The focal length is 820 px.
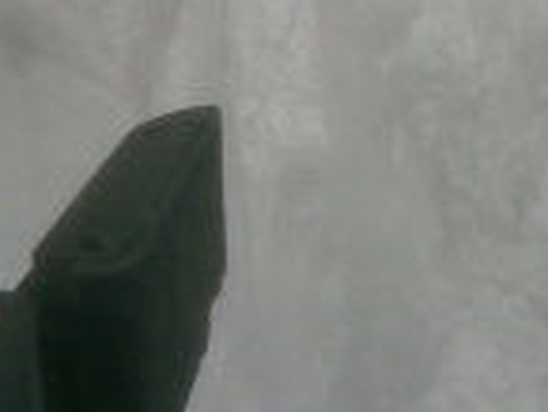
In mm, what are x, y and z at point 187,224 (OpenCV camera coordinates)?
(-9, 2, 88)

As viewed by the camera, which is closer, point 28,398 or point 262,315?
point 28,398

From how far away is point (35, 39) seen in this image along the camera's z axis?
23.5 cm

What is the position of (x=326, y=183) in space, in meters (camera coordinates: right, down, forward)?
(0.013, -0.006, 0.200)

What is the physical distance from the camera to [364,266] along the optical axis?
189mm

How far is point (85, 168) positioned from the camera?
0.213 meters

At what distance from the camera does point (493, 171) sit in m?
0.190

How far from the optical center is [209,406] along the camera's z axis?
0.597 feet

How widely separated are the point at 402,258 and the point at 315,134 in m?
0.039

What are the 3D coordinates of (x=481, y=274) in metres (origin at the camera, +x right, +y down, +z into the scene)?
(0.047, 0.015, 0.184)

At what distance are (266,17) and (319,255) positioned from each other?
0.230ft

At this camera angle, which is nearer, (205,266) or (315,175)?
(205,266)

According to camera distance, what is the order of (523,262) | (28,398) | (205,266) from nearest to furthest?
(28,398) → (205,266) → (523,262)

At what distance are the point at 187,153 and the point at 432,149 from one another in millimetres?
113

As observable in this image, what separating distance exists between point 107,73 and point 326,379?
0.335 ft

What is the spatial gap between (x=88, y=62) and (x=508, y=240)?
122 millimetres

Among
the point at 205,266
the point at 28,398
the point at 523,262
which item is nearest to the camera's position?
the point at 28,398

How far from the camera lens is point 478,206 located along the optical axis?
0.190 m

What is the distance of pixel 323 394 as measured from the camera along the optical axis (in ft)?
0.586

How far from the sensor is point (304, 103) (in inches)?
8.27

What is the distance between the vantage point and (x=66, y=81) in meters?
0.227
